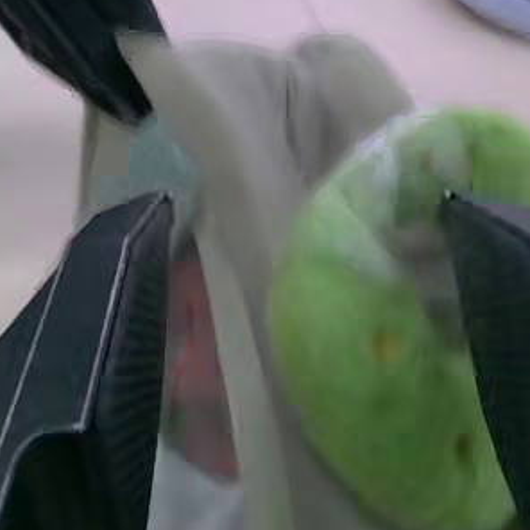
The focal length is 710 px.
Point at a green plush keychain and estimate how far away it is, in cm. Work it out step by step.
Location: (369, 344)
Endpoints: (365, 506), (466, 110)
Size in the image = sqrt((466 - 365)^2 + (506 - 110)^2) = 409 px
Real size: about 6.0 cm
Depth = focal length * real size / size in the image = 710 * 6.0 / 409 = 10.4 cm
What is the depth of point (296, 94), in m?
0.158
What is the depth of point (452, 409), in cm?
10.0
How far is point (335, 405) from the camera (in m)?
0.097
